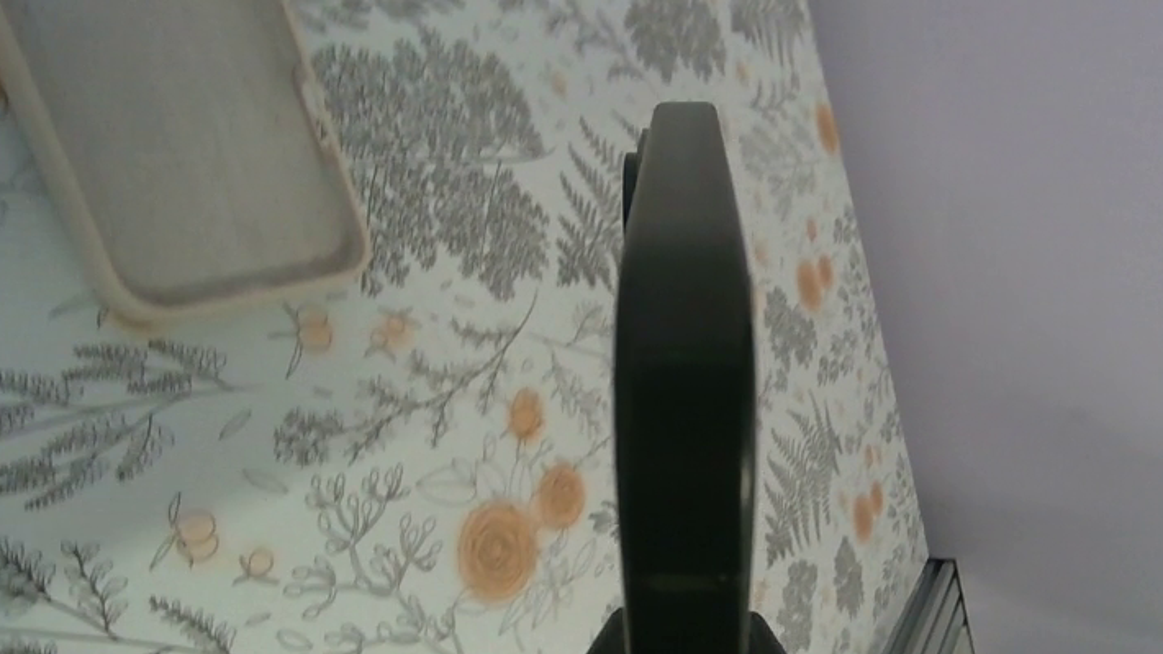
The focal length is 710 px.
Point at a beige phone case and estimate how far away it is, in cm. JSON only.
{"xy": [164, 90], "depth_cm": 19.4}
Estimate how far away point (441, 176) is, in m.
0.274
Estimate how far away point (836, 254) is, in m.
0.611
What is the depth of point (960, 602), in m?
0.784
